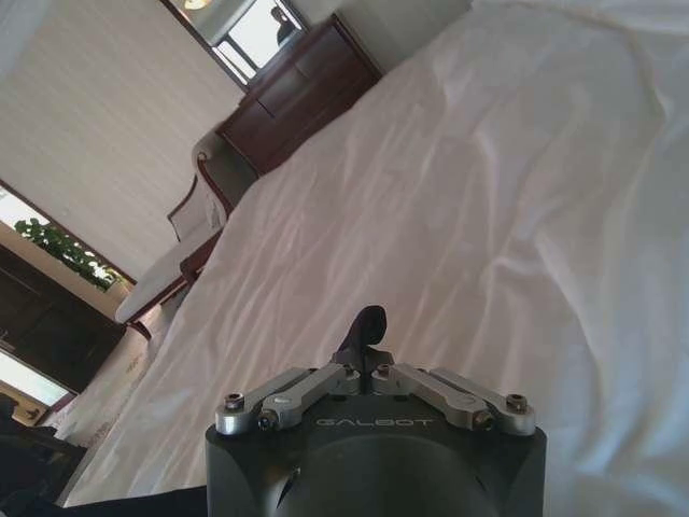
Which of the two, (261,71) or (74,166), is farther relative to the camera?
(74,166)

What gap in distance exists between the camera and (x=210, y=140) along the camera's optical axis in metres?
3.00

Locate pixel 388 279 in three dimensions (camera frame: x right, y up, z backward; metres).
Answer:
(0.062, -0.022, -0.540)

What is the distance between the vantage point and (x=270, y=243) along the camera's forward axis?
97.2 cm

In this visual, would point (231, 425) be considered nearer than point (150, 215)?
Yes

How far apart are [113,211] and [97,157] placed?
21.11 inches

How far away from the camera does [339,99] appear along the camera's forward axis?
2.92m

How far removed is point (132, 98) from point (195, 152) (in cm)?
105.1

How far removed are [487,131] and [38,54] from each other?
4.00 meters

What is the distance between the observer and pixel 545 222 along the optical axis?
0.42 metres

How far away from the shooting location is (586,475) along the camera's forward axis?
0.25 meters

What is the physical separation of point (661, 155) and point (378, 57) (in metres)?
3.21

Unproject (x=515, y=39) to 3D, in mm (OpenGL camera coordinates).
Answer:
(323, 412, -771)

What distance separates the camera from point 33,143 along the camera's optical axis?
3.70 m

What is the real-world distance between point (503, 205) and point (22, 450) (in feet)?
12.16

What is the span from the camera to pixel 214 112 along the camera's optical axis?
3486mm

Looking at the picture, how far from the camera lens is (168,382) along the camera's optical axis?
2.630ft

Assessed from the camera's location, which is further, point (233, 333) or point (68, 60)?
point (68, 60)

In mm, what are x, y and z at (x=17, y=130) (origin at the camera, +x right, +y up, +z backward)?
(-2813, 1149, -3643)

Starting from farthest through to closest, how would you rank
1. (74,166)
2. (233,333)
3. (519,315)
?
(74,166), (233,333), (519,315)

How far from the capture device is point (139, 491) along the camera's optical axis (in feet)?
1.89

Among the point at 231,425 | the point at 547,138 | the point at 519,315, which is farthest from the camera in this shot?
the point at 547,138

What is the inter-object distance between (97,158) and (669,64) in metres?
4.22
